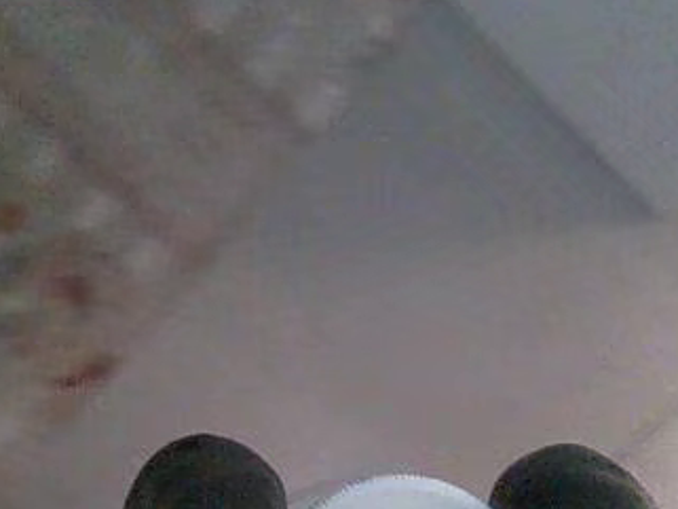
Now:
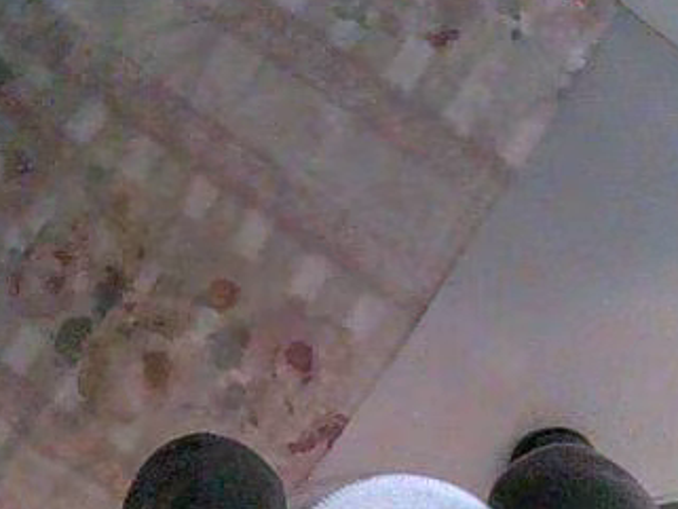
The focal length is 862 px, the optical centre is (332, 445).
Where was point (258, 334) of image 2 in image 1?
[37, 263]
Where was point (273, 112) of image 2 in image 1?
[78, 38]
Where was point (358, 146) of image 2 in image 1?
[159, 85]
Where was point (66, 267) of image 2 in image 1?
out of view
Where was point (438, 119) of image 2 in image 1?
[239, 69]
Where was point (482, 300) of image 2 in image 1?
[265, 258]
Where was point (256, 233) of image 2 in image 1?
[47, 159]
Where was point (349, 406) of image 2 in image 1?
[123, 347]
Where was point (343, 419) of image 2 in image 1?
[115, 359]
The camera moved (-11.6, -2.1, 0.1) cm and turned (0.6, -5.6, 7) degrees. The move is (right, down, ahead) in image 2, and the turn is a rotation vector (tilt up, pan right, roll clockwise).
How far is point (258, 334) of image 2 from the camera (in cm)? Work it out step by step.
Same point in image 1: (37, 263)
Lens distortion: small
Without the rotation = (37, 263) rotated by (-0.6, 5.6, -7) degrees = (110, 309)
Parallax in x = 110 - 258 = -148 px
Pixels from centre = 110 - 332 = -222 px
Depth = (focal length * move right - pixels from centre * move ahead) / parallax = (862 * (-11.6) - (-222) * 0.1) / (-148) = (-9999.2 - (-22.2)) / (-148) = -9977 / (-148) = 67.4 cm
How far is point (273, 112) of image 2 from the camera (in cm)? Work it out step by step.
Same point in image 1: (78, 38)
Lens distortion: small
Without the rotation = (78, 38) rotated by (-0.6, 5.6, -7) degrees = (123, 87)
Parallax in x = 123 - 273 = -150 px
Pixels from centre = 123 - 332 = -209 px
Depth = (focal length * move right - pixels from centre * move ahead) / parallax = (862 * (-11.6) - (-209) * 0.1) / (-150) = (-9999.2 - (-20.9)) / (-150) = -9978.3 / (-150) = 66.5 cm
